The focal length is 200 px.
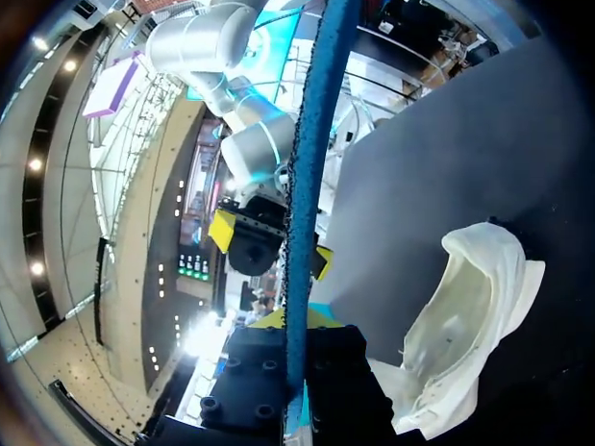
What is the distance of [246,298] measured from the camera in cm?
608.6

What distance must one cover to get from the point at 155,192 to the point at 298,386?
20.634ft

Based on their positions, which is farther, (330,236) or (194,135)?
(194,135)

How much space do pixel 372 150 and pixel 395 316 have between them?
0.493m

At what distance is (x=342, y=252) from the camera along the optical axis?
27.58 inches

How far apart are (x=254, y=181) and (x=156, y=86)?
600.1 centimetres

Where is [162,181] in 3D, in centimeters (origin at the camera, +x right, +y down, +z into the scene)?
(-390.3, -124.3, 489.7)

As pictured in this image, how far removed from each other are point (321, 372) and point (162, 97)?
649.1cm

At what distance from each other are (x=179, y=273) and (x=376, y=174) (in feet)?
23.523

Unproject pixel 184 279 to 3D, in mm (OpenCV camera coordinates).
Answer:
(-3825, 1872, 5912)

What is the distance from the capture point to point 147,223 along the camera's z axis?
446.4 centimetres

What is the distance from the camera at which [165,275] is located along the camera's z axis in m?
5.449

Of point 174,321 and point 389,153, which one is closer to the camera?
point 389,153

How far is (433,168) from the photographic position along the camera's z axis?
29.4cm

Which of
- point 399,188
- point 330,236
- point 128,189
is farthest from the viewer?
point 128,189

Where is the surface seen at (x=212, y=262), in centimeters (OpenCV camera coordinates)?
(-279.2, 130.4, 622.3)

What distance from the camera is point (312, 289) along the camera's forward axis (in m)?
1.002

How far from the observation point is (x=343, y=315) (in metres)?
0.547

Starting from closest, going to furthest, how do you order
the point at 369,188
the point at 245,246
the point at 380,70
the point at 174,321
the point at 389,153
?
1. the point at 245,246
2. the point at 389,153
3. the point at 369,188
4. the point at 380,70
5. the point at 174,321

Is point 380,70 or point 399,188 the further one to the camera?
point 380,70

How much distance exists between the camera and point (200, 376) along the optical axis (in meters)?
4.238

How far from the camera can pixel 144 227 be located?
14.612 feet

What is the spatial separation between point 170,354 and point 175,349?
1.374ft
